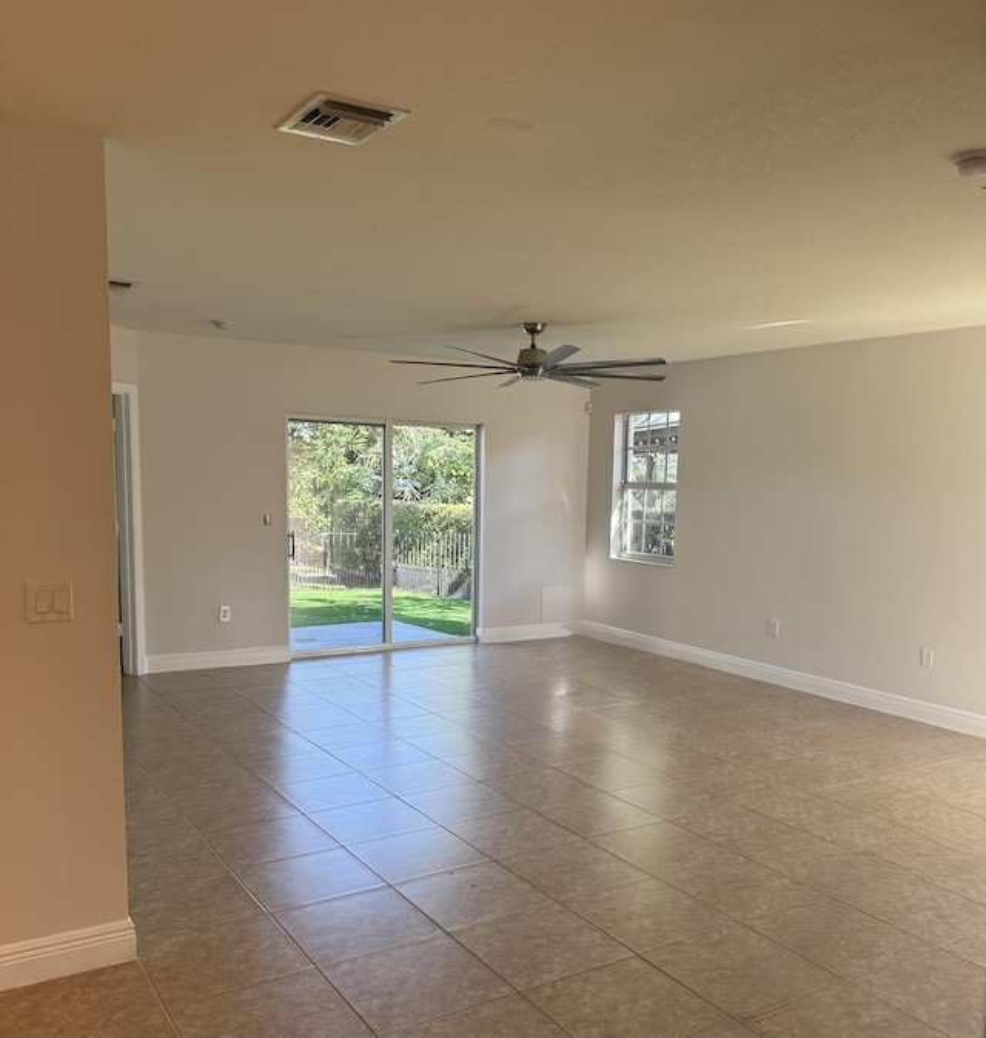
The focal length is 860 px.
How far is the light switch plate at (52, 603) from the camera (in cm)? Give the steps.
Endpoints: (25, 603), (74, 603)
True size ≈ 13.8 cm
Apparent size = 74 − 25 = 49 px
Depth = focal length × true size ÷ apparent size = 860 × 13.8 ÷ 49 = 242.2 cm
